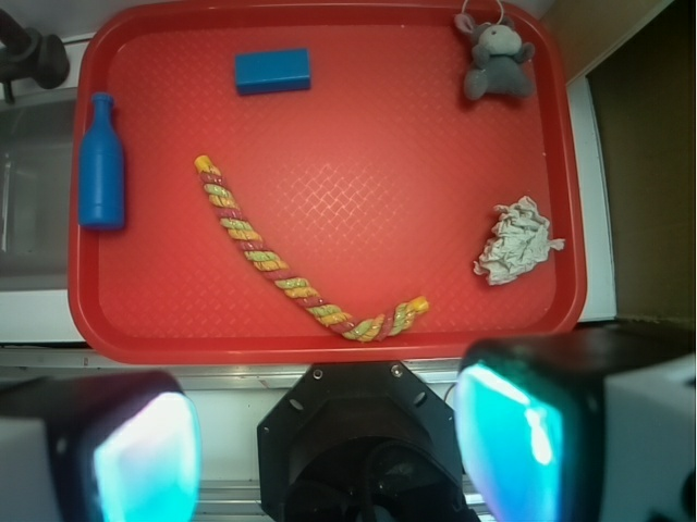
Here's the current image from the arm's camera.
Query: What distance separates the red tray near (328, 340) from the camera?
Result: Close to 27.3cm.
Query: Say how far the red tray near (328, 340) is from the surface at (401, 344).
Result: ~5.5cm
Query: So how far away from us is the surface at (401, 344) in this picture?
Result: Depth: 26.7cm.
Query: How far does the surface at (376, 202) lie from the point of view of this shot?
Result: Roughly 28.8cm from the viewpoint.
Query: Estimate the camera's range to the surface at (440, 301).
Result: Roughly 28.4cm from the viewpoint.
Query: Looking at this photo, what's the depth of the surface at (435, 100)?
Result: 29.5cm, roughly.
